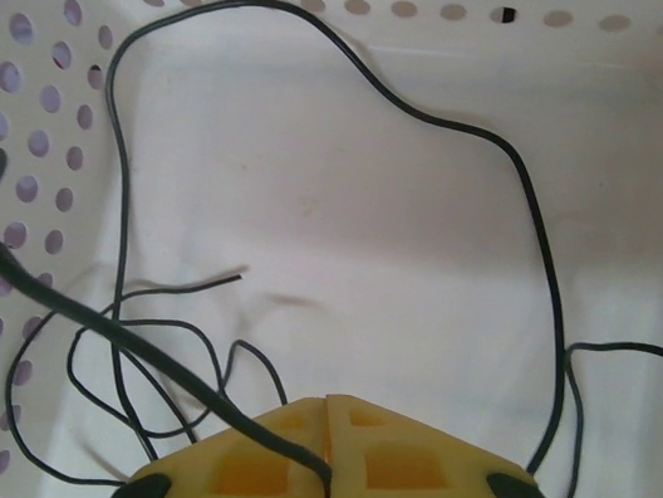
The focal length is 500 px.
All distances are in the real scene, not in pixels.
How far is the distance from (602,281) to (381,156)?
0.252ft

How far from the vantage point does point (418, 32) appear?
15.6 cm

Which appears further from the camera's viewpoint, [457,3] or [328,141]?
[328,141]

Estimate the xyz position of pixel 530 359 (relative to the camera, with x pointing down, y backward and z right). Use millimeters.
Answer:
(33, -149, 59)

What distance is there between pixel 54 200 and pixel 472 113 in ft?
0.463

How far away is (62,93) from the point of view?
0.157 metres

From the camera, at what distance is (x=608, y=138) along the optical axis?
0.151m

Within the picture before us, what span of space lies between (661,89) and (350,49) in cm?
9.6

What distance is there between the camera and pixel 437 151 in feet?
0.530

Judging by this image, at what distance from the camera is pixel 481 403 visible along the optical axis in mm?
151

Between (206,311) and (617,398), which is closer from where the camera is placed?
(617,398)

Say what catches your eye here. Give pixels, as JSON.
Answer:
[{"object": "black cable", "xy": [103, 325]}]

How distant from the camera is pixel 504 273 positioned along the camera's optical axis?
0.154 m

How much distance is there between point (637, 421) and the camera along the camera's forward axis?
0.462 ft

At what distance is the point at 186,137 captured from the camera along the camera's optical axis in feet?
0.589

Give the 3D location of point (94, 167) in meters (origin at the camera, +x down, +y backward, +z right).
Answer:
(-0.029, -0.175, -0.086)

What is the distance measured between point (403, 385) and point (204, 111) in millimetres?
118
